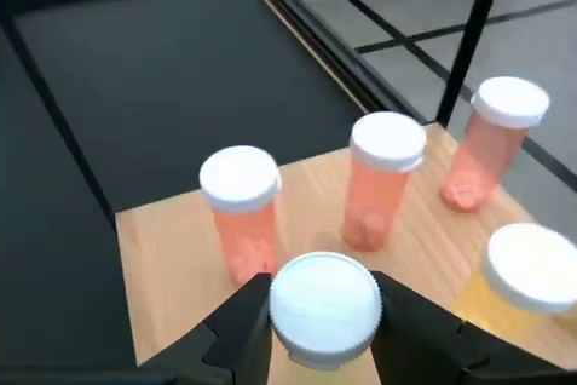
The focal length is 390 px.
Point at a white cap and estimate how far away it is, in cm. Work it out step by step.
Location: (323, 296)
Opposite edges: (325, 252), (325, 369)
Size in the image = 369 − 252 = 117 px
True size ≈ 2.8 cm
Depth = focal length × true size ÷ size in the image = 390 × 2.8 ÷ 117 = 9.3 cm
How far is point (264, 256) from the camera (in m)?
0.16
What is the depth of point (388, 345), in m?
0.09
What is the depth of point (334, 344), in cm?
8.6
